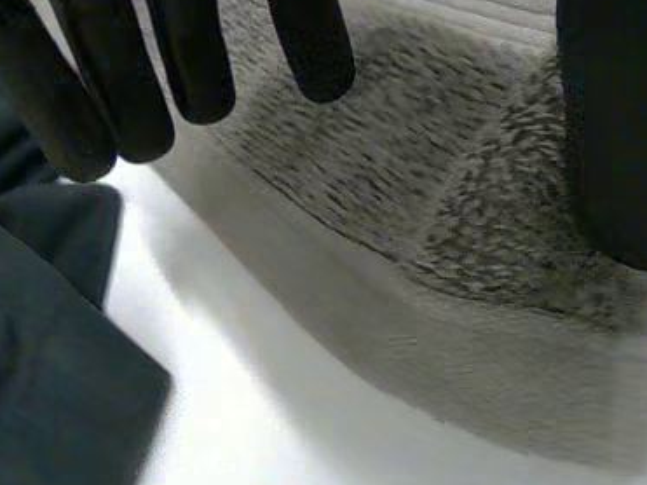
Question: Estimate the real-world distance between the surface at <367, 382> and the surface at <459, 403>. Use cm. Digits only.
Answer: 1.9

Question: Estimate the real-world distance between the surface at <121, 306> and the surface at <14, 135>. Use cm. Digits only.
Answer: 10.4

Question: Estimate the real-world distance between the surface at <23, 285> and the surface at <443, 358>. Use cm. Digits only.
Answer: 11.6

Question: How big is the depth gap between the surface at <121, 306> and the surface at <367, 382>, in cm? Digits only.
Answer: 5.5

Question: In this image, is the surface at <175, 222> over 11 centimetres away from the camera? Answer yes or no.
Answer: yes

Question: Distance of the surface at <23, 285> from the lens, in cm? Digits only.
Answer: 18.1

